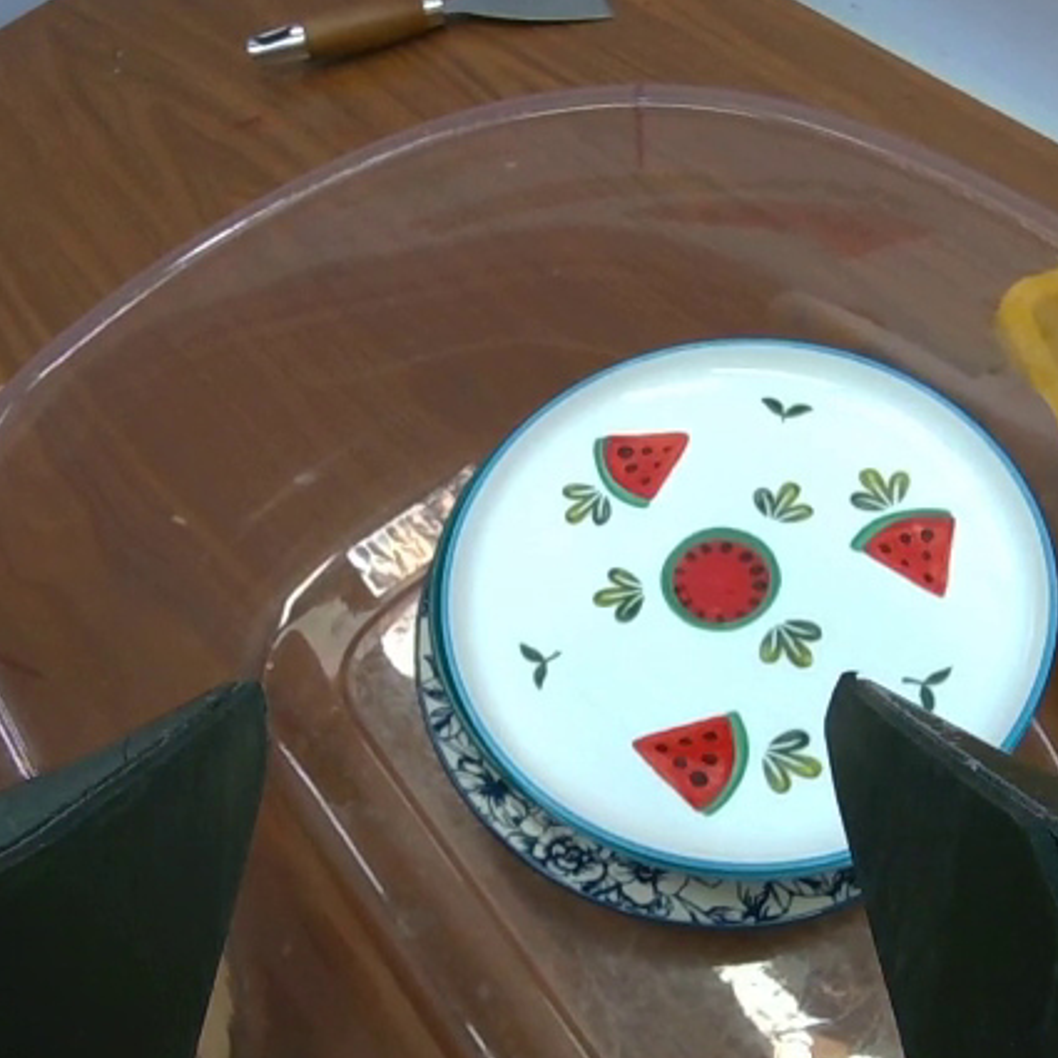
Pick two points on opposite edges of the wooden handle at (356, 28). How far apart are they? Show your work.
Actual size ≈ 8.2 cm
Edge pixels: (307, 41), (435, 9)
Apparent size = √((435 − 307)² + (41 − 9)²) = 132 px
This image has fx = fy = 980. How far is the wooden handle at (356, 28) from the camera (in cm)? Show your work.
Distance = focal length × actual size ÷ apparent size = 980 × 8.2 ÷ 132 = 60.9 cm
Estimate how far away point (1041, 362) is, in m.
0.311
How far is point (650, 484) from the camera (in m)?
0.372
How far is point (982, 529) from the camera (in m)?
0.337
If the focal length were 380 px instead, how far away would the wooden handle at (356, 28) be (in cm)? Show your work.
Distance = focal length × actual size ÷ apparent size = 380 × 8.2 ÷ 132 = 23.6 cm
